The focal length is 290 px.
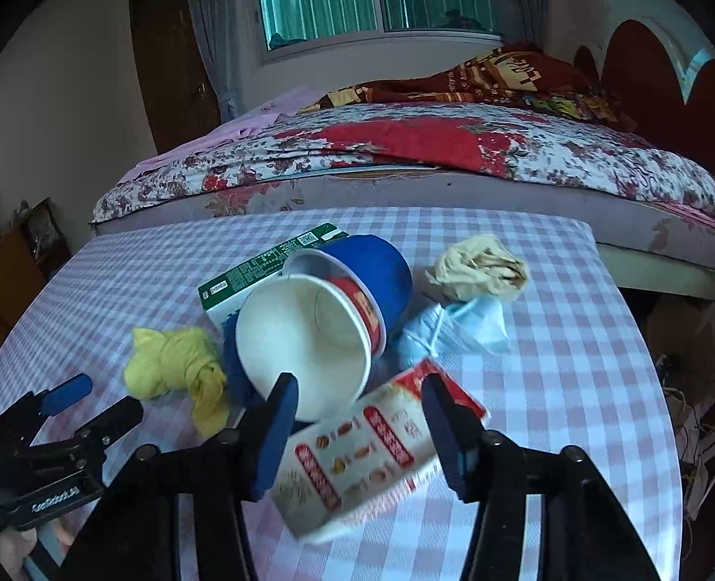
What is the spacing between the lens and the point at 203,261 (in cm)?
35.3

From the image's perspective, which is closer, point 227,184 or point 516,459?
point 516,459

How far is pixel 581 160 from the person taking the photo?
1.087ft

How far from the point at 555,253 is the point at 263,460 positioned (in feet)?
1.04

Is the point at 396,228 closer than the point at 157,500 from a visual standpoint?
No

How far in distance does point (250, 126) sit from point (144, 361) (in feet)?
2.95

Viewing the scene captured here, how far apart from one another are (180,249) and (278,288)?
368 mm

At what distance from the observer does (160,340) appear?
18.6 cm

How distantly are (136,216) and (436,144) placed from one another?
70.5 centimetres

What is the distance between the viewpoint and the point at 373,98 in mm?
993

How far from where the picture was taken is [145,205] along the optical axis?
0.55m

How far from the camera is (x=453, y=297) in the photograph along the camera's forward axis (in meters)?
0.17

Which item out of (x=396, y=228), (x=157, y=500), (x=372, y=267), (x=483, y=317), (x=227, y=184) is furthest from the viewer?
(x=227, y=184)

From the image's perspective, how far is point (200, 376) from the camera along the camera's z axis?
17.4 centimetres

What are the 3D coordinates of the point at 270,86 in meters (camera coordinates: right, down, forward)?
(-0.579, -1.380, 1.558)

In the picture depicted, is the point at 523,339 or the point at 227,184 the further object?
the point at 227,184

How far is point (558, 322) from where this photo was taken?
0.19m

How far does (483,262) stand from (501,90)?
1.20 meters

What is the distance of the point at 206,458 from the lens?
0.06m

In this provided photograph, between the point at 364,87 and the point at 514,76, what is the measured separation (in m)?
0.65

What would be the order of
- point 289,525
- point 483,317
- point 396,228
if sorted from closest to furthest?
point 289,525
point 483,317
point 396,228

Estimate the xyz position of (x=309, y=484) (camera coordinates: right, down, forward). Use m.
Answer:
(-0.022, 0.087, 0.110)

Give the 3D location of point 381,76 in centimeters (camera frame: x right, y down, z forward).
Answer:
(14.4, -129.1, 141.4)
